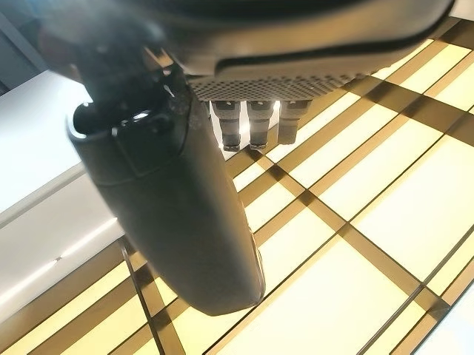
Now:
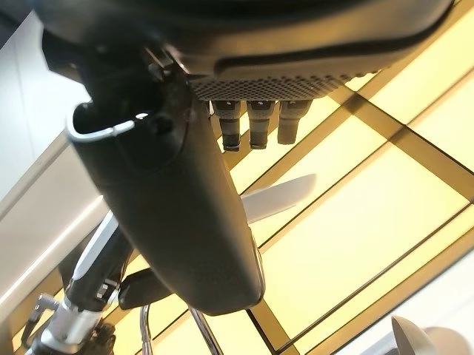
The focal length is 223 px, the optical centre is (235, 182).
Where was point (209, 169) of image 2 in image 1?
on the gripper
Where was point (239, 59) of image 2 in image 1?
on the gripper
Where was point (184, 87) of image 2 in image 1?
on the gripper
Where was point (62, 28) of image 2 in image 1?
on the gripper
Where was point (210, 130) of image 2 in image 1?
on the gripper
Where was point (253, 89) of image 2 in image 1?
on the gripper
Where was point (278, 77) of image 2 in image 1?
on the gripper
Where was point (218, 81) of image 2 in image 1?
on the gripper
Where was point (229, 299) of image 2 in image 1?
on the gripper
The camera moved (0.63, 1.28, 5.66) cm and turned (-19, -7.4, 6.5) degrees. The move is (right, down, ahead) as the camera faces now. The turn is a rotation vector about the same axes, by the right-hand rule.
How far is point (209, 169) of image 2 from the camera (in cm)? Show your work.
Match in image 1: it moves with the camera, so can't triangulate
Depth ≈ 6.3 cm
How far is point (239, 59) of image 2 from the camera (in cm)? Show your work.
Match in image 1: it moves with the camera, so can't triangulate
Depth ≈ 5.3 cm
